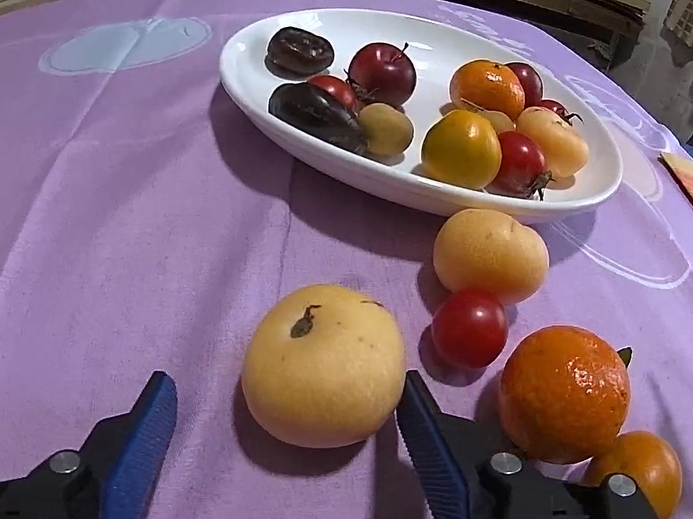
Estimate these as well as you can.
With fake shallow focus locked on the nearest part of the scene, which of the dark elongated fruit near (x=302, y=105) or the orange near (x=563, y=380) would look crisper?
the orange
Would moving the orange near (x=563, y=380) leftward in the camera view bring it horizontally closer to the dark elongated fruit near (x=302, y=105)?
yes
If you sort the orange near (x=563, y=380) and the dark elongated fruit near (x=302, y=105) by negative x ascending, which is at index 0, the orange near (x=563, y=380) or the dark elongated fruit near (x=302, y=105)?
the orange
